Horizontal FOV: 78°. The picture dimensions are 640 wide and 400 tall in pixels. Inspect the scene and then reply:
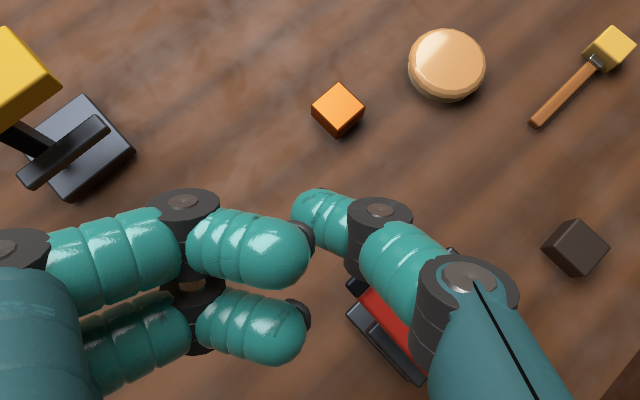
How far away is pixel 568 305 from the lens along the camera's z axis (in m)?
0.281

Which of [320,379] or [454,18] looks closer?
[320,379]

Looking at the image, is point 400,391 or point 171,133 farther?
point 171,133

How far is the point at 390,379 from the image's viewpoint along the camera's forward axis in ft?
0.874

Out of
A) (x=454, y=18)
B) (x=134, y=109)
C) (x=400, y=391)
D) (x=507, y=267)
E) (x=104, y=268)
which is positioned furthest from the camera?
(x=454, y=18)

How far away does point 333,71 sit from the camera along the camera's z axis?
0.319 m

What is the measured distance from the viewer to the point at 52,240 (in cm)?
7.2

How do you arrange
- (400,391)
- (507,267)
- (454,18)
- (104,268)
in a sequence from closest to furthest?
(104,268), (400,391), (507,267), (454,18)

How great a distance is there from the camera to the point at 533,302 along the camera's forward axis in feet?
0.922

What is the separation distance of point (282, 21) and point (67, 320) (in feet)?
1.032

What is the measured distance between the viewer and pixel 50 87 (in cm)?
21.3

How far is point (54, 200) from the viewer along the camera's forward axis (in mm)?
288

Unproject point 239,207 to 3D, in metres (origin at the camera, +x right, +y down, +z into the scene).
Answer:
(-0.059, 0.005, 0.291)

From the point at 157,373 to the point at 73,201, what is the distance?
0.135 meters

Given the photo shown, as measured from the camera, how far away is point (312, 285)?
27.9 centimetres

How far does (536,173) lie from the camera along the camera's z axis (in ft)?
0.996

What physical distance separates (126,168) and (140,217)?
0.791 ft

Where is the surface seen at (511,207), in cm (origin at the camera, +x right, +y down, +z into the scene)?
(14.3, 0.6, 29.7)

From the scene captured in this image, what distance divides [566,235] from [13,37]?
0.355 metres

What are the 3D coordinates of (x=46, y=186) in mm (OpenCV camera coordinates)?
(-200, -10, 291)

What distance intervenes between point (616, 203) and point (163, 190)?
339mm

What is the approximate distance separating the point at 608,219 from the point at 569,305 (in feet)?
0.240

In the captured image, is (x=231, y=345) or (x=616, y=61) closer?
(x=231, y=345)
